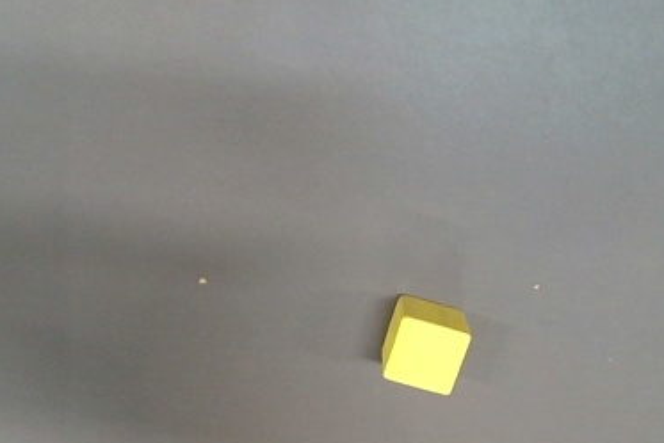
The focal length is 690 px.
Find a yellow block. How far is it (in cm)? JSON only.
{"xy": [429, 335], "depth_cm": 47.8}
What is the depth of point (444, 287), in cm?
51.2
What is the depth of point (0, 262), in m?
0.550
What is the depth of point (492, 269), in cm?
50.2
